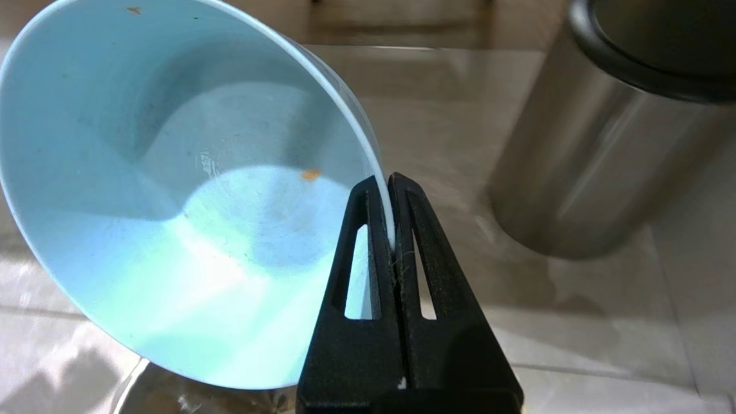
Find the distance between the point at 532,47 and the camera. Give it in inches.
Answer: 35 in
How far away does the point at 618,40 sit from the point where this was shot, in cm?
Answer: 41 cm
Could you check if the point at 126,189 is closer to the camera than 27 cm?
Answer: yep
